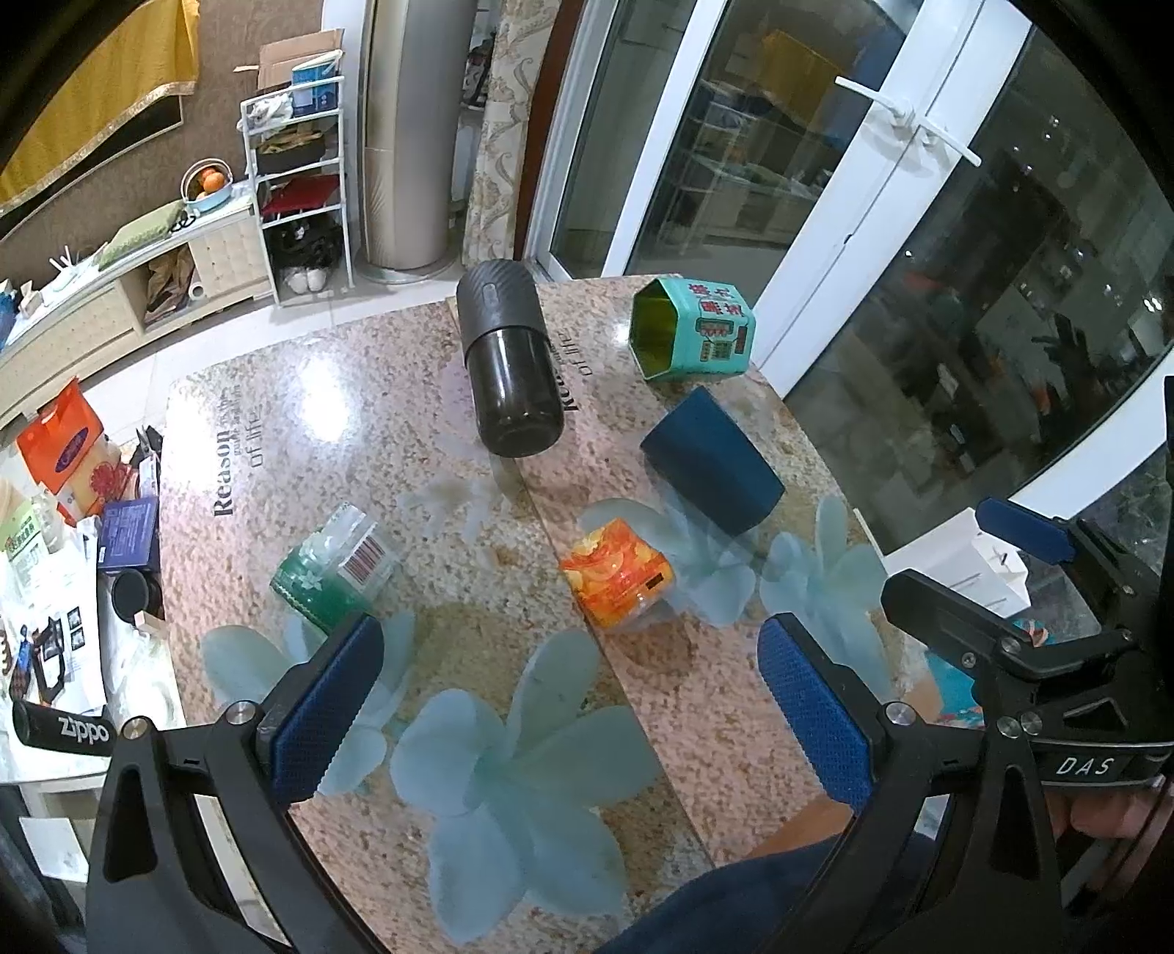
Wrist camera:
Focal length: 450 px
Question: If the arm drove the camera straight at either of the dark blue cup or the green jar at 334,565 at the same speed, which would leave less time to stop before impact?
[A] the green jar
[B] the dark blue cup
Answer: A

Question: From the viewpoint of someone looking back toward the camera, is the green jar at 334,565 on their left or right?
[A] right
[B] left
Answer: A

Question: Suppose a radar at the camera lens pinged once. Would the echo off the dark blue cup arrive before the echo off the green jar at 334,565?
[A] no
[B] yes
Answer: A

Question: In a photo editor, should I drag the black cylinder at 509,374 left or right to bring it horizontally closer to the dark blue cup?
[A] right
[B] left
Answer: A

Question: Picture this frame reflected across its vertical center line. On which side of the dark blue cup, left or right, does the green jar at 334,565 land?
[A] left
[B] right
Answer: B

